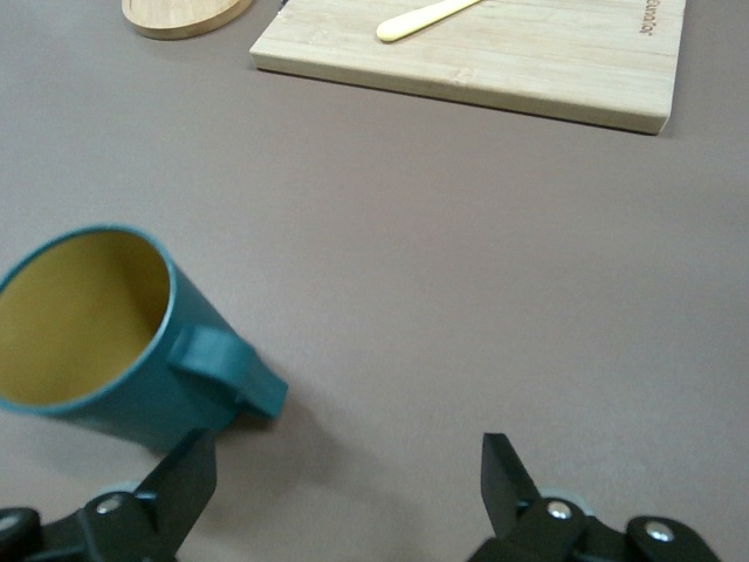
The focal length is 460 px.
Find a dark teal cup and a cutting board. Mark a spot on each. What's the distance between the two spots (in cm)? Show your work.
Dark teal cup: pixel (115, 348), depth ≈ 23.9 cm
Cutting board: pixel (586, 61), depth ≈ 33.1 cm
Offset in the image plane ≈ 35.4 cm
Depth offset = 33.1 − 23.9 = 9.2 cm
Distance = √(offset in the image plane² + depth offset²) = √(35.4² + 9.2²) = 36.6 cm
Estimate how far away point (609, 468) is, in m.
0.214
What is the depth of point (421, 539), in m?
0.208
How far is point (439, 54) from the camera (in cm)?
35.3
